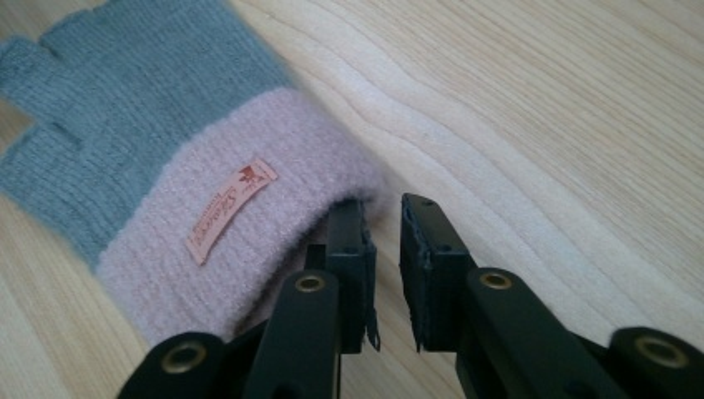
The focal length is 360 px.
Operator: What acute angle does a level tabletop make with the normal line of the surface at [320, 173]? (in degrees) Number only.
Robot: 72
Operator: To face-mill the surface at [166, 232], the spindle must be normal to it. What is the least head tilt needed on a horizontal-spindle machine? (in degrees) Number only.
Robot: 77
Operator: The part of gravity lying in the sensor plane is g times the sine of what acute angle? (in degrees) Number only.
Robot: 17
